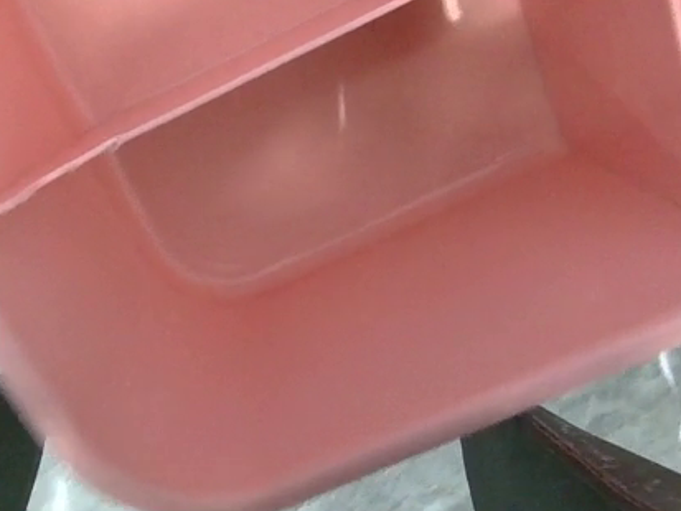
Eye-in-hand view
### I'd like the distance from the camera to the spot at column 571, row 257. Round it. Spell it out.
fourteen centimetres

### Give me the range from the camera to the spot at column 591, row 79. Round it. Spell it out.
sixteen centimetres

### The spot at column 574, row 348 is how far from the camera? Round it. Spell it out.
twelve centimetres

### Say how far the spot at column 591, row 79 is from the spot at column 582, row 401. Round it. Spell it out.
ten centimetres

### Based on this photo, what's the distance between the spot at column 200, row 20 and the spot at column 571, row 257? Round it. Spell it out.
ten centimetres

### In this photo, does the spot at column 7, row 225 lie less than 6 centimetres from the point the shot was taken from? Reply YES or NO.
NO

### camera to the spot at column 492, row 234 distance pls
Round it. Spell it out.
sixteen centimetres

